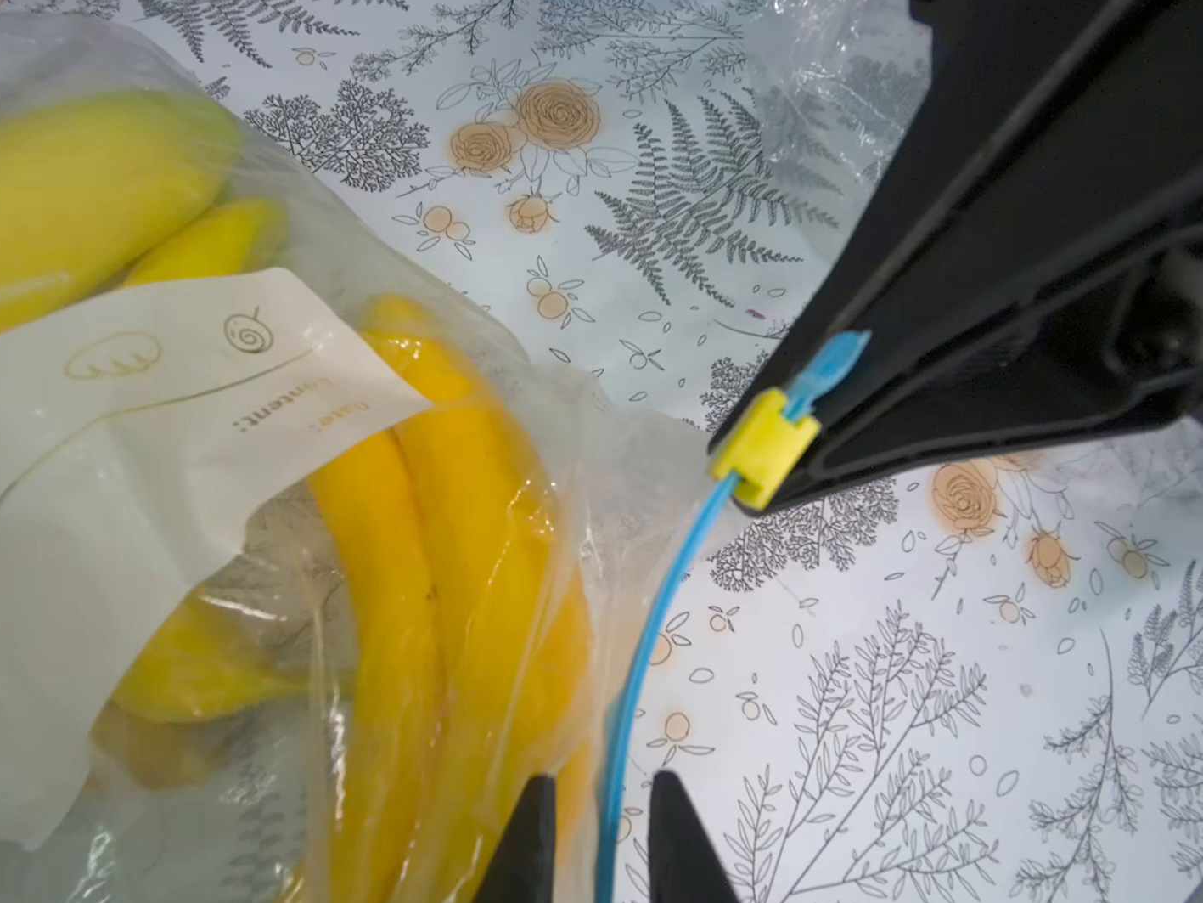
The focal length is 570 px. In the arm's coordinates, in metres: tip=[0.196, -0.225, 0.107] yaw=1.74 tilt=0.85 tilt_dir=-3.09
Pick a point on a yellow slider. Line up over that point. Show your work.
Yellow slider: at (764, 450)
Going straight down, the gripper lands at: (555, 760)
Error right in the picture: about 0.020 m
Error up in the picture: about 0.045 m
Picture right, in the arm's axes = (cos(yaw), sin(yaw)) = (cos(1.74), sin(1.74)) = (-0.168, 0.986)
Picture up, in the arm's axes = (-sin(yaw), cos(yaw)) = (-0.986, -0.168)
Move = error right * picture right + error up * picture up = 0.020 * (-0.168, 0.986) + 0.045 * (-0.986, -0.168) = (-0.048, 0.012) m
Target = tip + move = (0.196, -0.225) + (-0.048, 0.012) = (0.148, -0.213) m
Distance to move = sqrt((-0.048)^2 + 0.012^2) = 0.049 m
Lined up before moving (within 0.02 m)? 0.049 >= 0.02, so no
